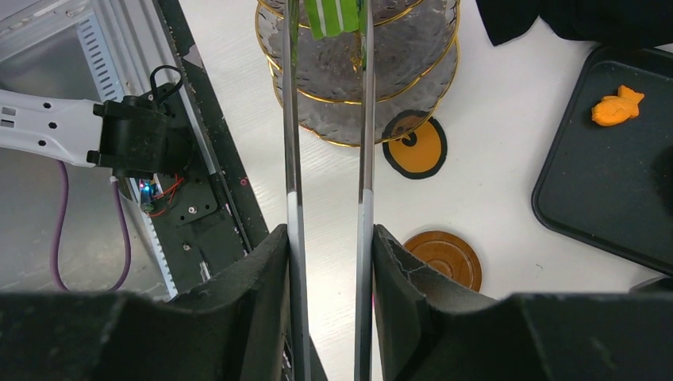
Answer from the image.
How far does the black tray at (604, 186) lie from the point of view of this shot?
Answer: Approximately 16.4 inches.
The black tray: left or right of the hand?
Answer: Right.
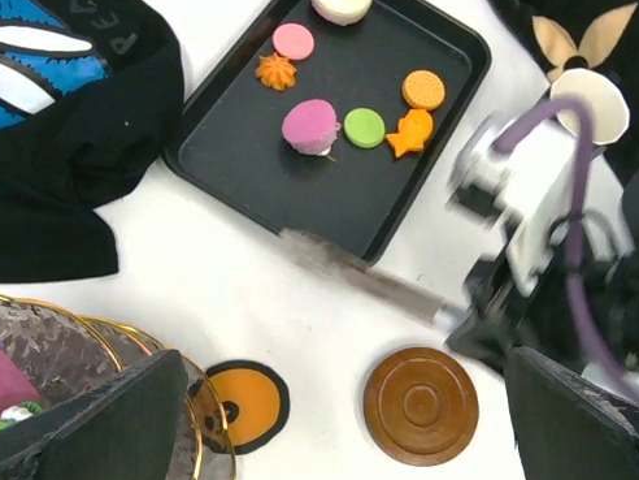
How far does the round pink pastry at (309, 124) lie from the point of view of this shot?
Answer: Approximately 21.7 inches.
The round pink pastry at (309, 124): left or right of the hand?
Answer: Left.
